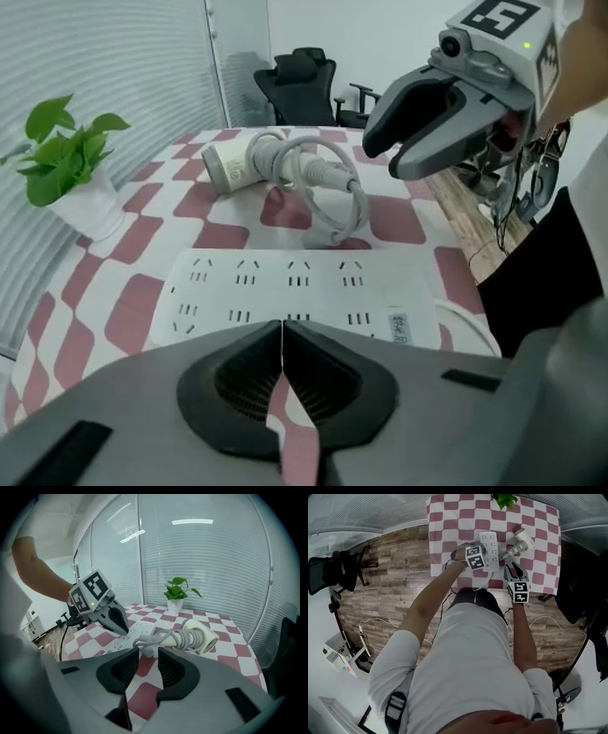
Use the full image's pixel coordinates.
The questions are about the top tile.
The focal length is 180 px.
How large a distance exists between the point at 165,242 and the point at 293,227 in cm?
16.8

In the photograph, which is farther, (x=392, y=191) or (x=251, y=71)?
(x=251, y=71)

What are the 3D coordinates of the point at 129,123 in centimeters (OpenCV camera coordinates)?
(-41.8, -29.2, 26.2)

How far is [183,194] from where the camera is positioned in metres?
0.251

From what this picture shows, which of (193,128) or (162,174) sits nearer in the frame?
(162,174)

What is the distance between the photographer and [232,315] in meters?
0.121

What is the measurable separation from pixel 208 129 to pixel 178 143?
303mm

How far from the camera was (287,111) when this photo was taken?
2.816ft

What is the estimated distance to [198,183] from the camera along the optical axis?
27.0 cm

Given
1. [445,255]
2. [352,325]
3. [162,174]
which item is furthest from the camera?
[162,174]

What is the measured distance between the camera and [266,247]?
0.638ft

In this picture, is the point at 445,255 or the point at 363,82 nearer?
the point at 445,255

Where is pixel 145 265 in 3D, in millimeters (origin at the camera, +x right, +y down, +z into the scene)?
(-189, 31, 169)

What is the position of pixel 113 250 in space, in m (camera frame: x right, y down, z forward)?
(-0.269, 0.017, 0.175)

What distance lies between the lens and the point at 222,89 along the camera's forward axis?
60.2 cm

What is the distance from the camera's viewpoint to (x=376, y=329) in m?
0.120

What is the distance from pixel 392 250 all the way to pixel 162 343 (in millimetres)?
206

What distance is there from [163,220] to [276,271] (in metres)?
0.201

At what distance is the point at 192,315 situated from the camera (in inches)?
4.62

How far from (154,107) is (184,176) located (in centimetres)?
30.9

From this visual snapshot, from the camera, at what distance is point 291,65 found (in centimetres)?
75.1

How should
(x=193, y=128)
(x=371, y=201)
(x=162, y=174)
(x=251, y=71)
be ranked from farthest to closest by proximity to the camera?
1. (x=251, y=71)
2. (x=193, y=128)
3. (x=162, y=174)
4. (x=371, y=201)

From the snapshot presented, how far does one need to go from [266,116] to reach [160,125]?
1147 mm
